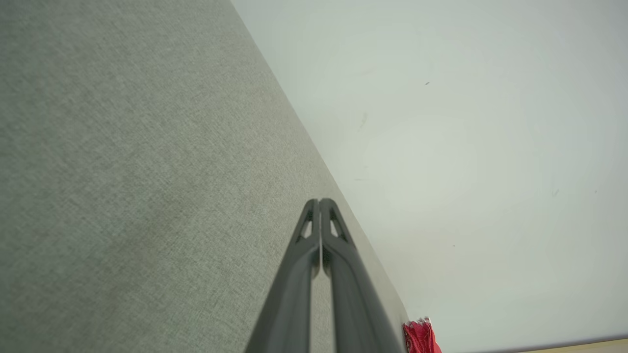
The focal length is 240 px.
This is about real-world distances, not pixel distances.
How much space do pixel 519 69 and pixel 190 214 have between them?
647 mm

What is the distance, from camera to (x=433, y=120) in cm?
57.4

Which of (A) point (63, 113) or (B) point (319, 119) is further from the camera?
(B) point (319, 119)

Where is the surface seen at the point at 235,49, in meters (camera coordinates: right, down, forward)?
(-0.089, -0.135, 0.272)

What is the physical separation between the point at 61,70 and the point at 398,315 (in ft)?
2.158

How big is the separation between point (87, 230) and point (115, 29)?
0.411 ft

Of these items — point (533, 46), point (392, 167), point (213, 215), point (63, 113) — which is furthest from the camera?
point (392, 167)

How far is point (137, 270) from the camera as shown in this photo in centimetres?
11.7

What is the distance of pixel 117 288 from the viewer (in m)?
0.108

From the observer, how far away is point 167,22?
18.9 cm

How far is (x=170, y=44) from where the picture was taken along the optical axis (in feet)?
0.598

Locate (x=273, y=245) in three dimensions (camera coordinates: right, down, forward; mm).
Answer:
(-34, 66, 205)

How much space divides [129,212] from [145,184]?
1.7 cm

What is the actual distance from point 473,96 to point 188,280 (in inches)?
24.53

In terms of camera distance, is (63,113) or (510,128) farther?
(510,128)

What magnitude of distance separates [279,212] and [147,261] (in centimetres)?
12.0

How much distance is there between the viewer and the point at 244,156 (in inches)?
8.33

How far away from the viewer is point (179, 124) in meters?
0.164

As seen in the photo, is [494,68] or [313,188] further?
[494,68]

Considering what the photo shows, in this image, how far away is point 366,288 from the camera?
0.060 m

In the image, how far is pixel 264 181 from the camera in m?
0.225

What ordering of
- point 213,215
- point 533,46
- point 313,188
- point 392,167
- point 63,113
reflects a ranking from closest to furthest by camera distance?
point 63,113, point 213,215, point 313,188, point 533,46, point 392,167

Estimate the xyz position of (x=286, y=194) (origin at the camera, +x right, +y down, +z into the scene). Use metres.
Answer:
(-0.027, 0.028, 0.252)
